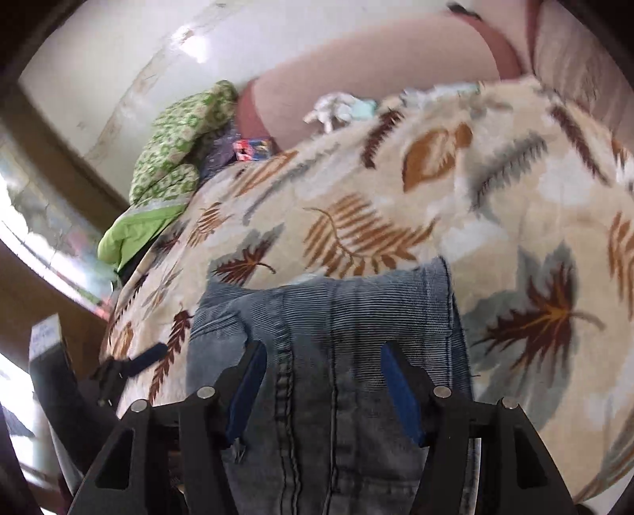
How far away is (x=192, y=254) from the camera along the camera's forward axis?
1.442 ft

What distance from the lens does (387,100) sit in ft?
1.372

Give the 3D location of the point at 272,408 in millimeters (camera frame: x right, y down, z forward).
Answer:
(-31, 83, 140)

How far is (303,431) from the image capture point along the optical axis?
12.6 cm

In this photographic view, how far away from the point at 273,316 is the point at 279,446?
8.8cm

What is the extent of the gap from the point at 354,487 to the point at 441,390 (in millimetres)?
83

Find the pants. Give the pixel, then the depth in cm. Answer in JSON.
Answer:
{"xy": [337, 317], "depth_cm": 14.6}

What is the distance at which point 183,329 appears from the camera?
0.320 metres

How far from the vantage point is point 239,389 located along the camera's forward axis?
0.078 m

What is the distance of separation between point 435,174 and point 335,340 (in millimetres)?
240

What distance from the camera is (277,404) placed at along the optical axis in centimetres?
14.0

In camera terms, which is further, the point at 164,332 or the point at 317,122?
the point at 317,122

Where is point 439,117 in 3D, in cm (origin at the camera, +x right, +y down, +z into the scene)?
(20.3, -27.8, 31.5)

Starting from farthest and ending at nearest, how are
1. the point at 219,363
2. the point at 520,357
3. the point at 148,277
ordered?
the point at 148,277, the point at 219,363, the point at 520,357

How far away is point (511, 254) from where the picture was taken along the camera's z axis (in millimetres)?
147

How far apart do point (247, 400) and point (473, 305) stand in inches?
6.02

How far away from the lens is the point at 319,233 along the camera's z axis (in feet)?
0.964

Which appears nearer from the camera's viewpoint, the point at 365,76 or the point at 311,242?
the point at 311,242
